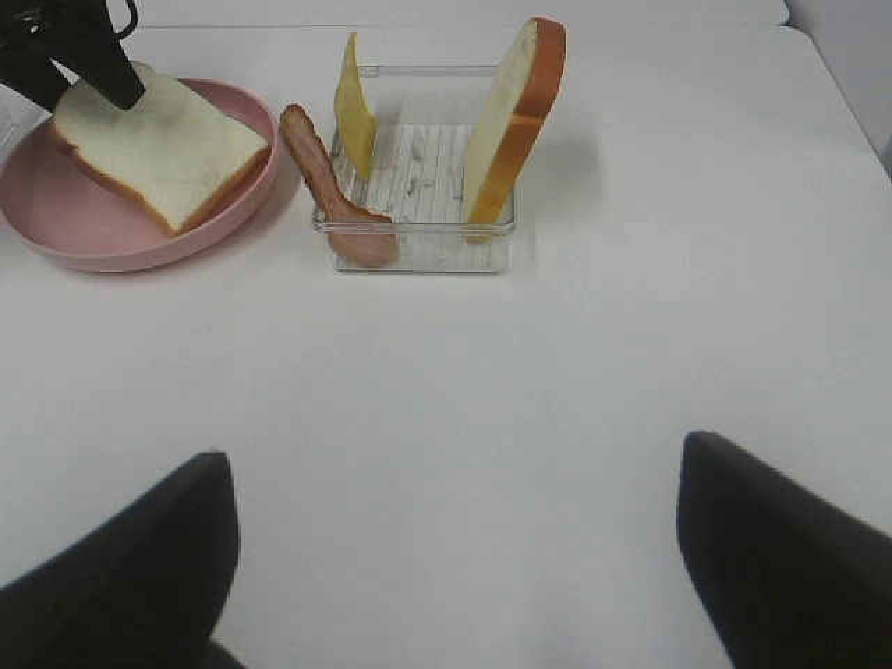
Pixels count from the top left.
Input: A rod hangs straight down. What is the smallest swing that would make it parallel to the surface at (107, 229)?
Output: 89°
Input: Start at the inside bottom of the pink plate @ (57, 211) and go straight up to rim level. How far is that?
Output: 0.9 inches
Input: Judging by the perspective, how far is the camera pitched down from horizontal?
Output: 52°
